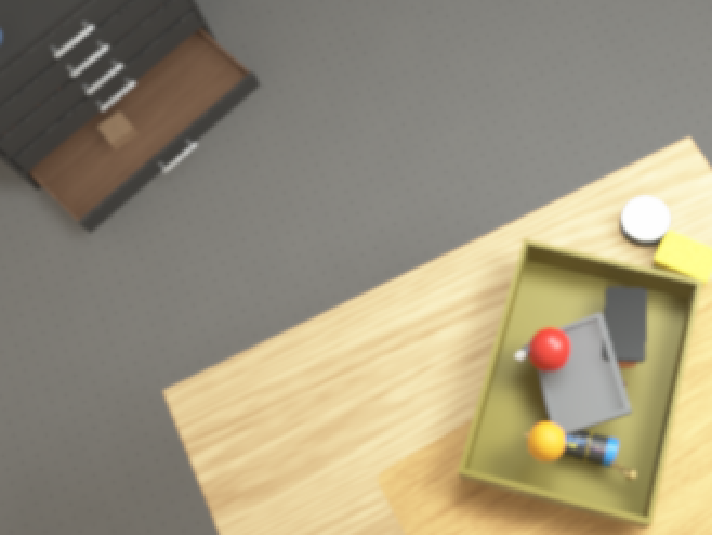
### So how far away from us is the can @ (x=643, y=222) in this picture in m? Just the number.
1.38

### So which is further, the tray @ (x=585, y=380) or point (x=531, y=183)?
point (x=531, y=183)

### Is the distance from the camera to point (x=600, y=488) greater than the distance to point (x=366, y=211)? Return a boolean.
false

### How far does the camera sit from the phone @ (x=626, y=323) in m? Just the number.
1.28

